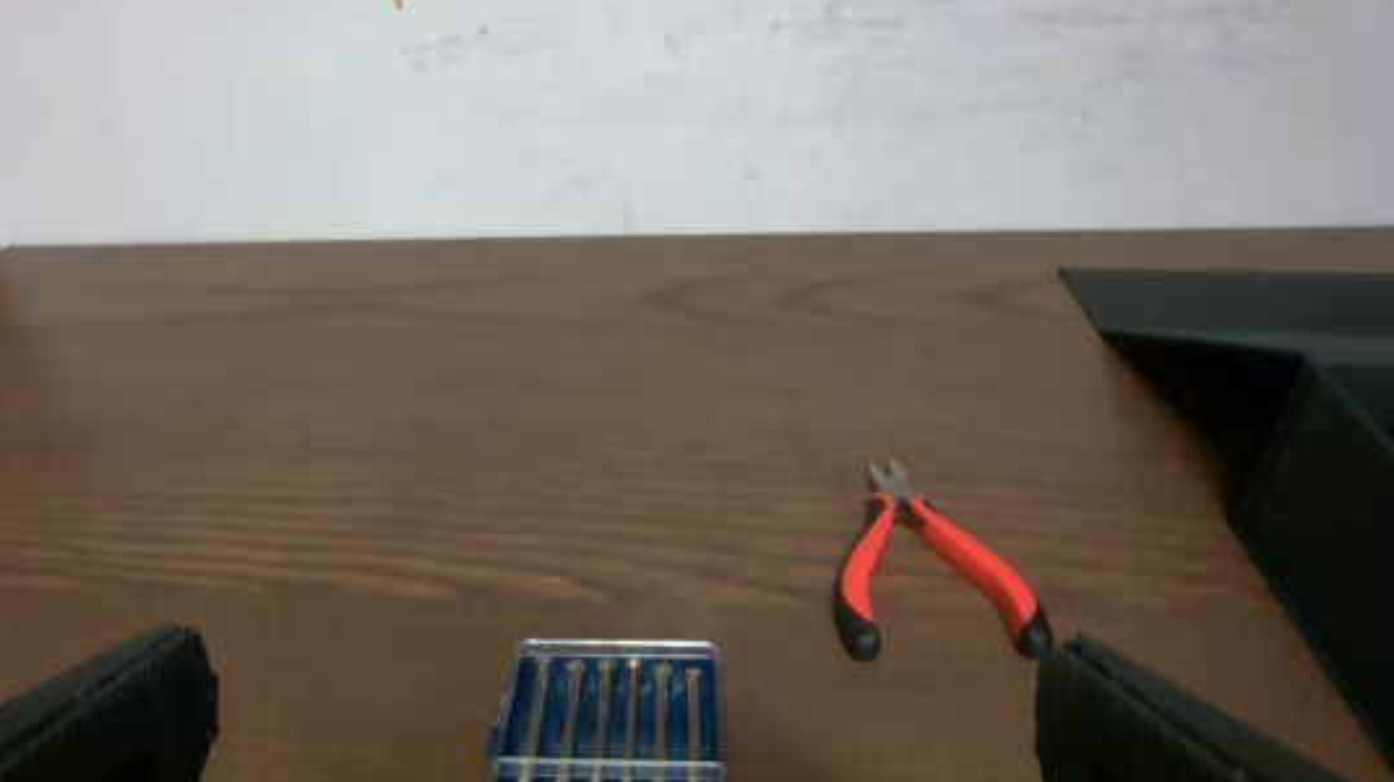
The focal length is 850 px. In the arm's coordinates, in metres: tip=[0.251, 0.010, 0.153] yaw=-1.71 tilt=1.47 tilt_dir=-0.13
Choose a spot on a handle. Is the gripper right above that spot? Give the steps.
Handle: at (850, 598)
Spot straight below the gripper: below the image
Offset right in the image ≈ 0.072 m
Offset up in the image ≈ 0.154 m
Image right, in the arm's axes = (cos(yaw), sin(yaw)) = (cos(-1.71), sin(-1.71)) = (-0.139, -0.990)
Image up, in the arm's axes = (-sin(yaw), cos(yaw)) = (0.990, -0.139)
Move = offset right * image right + offset up * image up = 0.072 * (-0.139, -0.990) + 0.154 * (0.990, -0.139) = (0.142, -0.093) m
Goal = tip + move = (0.251, 0.010) + (0.142, -0.093) = (0.393, -0.083) m
Distance to move = sqrt(0.142^2 + (-0.093)^2) = 0.170 m
Lined up (within 0.02 m)? 0.170 >= 0.02, so no
